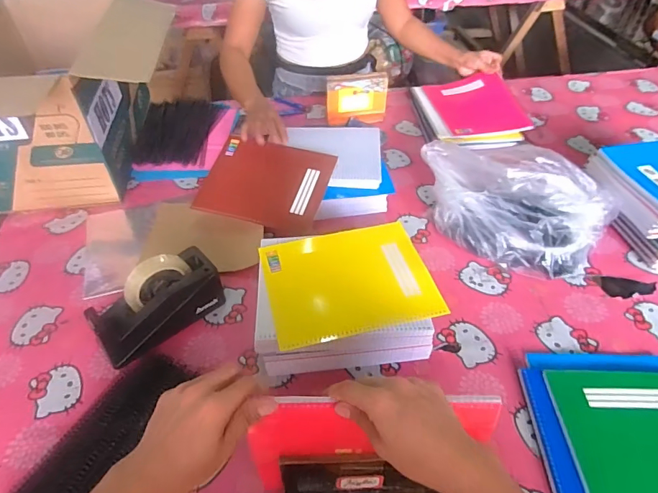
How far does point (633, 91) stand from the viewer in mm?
1308

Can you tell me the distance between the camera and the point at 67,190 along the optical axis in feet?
3.031

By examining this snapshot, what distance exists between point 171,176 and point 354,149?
17.69 inches

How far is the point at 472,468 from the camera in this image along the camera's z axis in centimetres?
34.8

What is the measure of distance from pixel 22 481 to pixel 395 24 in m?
1.361

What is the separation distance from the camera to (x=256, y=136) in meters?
0.887

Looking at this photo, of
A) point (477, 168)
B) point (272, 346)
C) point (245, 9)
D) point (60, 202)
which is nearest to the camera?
point (272, 346)

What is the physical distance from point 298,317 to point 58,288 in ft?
1.632

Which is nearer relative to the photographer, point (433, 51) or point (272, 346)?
point (272, 346)

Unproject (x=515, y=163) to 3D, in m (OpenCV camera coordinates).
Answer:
(0.353, -0.158, 0.845)

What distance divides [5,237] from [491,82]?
4.012 ft

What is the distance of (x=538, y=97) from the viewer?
1.289 meters

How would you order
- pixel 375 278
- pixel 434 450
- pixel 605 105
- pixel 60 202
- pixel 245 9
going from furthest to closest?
pixel 605 105 → pixel 245 9 → pixel 60 202 → pixel 375 278 → pixel 434 450

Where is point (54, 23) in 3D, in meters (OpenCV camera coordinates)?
(-0.727, -0.591, 1.138)

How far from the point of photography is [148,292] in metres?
0.676

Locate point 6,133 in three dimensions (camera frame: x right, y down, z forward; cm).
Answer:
(-60.9, -21.4, 81.0)

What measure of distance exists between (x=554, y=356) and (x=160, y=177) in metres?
0.897

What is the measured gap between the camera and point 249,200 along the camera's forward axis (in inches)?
34.45

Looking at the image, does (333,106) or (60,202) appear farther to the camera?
(333,106)

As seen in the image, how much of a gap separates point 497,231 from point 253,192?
47.3 centimetres

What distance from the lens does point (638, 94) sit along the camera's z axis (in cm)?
131.0

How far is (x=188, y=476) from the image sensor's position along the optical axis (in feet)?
1.175

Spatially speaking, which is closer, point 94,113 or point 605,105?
point 94,113
